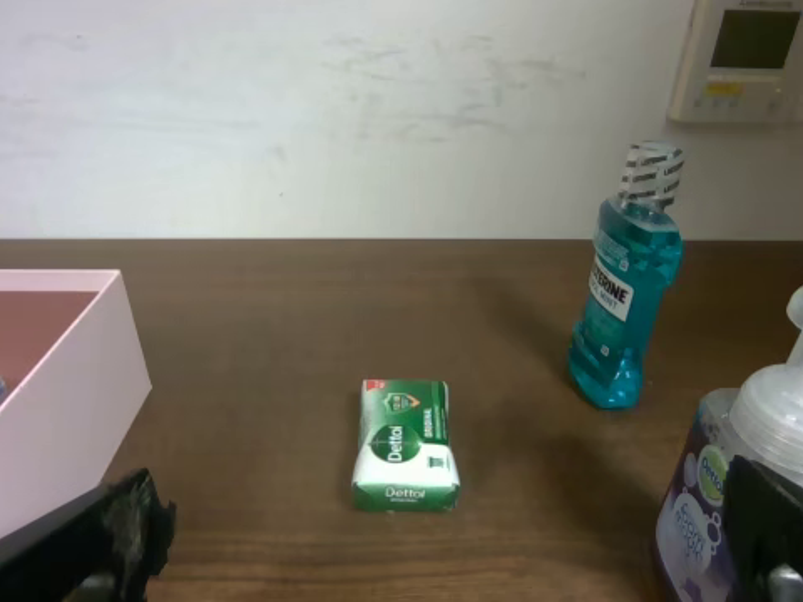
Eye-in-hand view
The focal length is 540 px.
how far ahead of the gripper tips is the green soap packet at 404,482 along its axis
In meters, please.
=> Approx. 0.147m.
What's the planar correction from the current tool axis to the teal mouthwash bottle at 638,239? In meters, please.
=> You'd move 0.130m to the right and 0.032m down.
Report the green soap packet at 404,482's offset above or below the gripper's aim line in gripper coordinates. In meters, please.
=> Move the gripper 0.134m down.
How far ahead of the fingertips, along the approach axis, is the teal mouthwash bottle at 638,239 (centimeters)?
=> Roughly 24.3cm ahead of the tips.
